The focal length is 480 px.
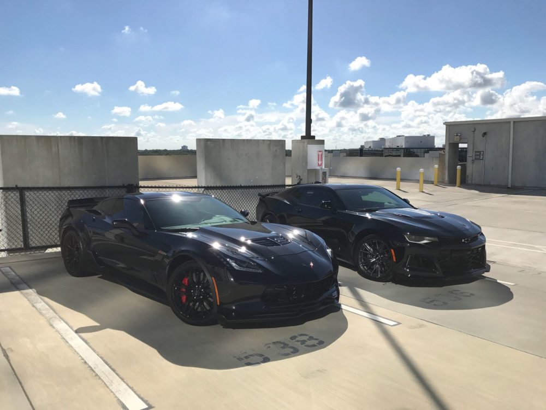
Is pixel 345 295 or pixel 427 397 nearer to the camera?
pixel 427 397

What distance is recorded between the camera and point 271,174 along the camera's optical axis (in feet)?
41.0

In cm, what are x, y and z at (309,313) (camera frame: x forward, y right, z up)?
(486, 38, -111)

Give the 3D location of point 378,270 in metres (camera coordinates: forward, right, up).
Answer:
(6.55, 1.45, -0.90)

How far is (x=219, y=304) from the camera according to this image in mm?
4504

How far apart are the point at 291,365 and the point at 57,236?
6.70 metres

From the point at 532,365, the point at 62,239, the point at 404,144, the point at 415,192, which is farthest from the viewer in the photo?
the point at 404,144

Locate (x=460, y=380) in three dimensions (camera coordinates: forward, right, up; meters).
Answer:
(3.72, 1.47, -1.37)

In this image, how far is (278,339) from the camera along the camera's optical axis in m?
4.54

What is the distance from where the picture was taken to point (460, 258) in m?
6.13

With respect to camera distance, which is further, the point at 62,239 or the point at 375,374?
the point at 62,239

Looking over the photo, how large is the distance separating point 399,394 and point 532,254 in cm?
628

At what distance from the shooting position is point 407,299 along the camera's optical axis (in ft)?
19.1

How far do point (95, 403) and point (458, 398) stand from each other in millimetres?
2615

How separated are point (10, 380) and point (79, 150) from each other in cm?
626

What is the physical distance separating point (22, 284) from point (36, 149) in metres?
3.37

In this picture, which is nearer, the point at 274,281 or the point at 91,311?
the point at 274,281

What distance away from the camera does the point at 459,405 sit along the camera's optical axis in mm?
3359

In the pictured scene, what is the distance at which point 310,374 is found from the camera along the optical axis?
3.79 metres

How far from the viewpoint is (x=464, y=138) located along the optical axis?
2314 centimetres

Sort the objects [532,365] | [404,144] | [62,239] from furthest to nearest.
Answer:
1. [404,144]
2. [62,239]
3. [532,365]

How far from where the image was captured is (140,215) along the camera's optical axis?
575 cm

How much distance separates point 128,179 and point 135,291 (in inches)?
188
